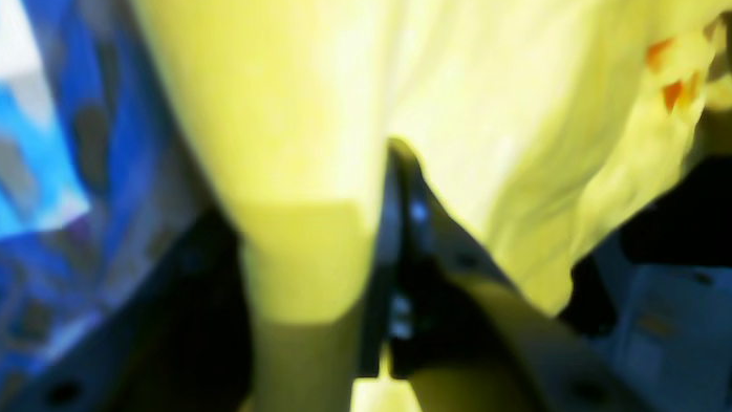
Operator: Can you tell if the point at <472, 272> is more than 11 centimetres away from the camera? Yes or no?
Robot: no
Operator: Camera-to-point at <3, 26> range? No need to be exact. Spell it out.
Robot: eight centimetres
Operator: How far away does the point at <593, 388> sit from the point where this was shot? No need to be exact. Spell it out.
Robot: seven centimetres
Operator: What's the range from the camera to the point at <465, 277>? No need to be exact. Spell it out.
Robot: nine centimetres
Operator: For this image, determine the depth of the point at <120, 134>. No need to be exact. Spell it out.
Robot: ten centimetres
